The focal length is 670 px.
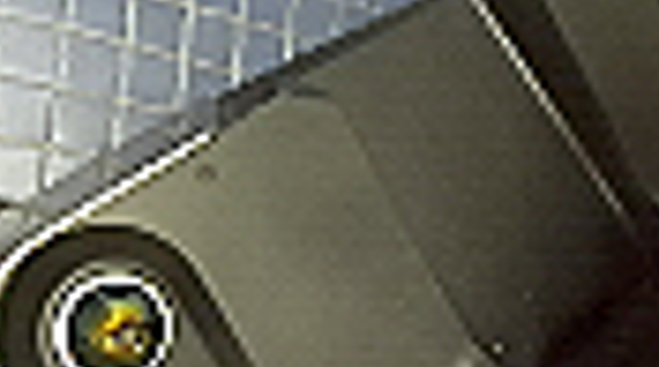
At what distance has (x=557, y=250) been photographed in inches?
18.70

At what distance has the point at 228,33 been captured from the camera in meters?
0.669

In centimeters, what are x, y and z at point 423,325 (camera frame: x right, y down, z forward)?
(5.4, 8.3, 38.6)

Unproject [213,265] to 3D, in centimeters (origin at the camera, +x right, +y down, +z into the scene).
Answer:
(-6.0, 4.3, 34.4)

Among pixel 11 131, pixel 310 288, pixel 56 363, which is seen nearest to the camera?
pixel 56 363

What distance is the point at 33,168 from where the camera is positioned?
570 millimetres

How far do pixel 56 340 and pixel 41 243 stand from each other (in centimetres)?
4.8

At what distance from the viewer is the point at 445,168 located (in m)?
0.461

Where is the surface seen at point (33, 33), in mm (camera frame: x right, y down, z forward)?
(-253, -127, 584)

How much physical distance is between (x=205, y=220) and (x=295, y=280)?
0.058 meters

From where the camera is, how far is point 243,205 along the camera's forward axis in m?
0.358

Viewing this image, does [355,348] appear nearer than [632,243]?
Yes

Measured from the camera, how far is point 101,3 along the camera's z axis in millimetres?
614

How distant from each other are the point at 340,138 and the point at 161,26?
1.043 ft

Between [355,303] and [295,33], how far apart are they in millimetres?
400

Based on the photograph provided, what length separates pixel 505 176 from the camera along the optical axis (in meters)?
0.476

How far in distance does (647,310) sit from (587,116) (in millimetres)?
146

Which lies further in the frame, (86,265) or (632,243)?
(632,243)

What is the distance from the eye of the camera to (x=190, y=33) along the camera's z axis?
65.0 cm

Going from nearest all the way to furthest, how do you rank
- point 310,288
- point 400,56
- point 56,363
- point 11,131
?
point 56,363 → point 310,288 → point 400,56 → point 11,131

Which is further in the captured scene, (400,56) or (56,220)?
(400,56)

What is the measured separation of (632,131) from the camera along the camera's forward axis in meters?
0.492

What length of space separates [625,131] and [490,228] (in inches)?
5.04
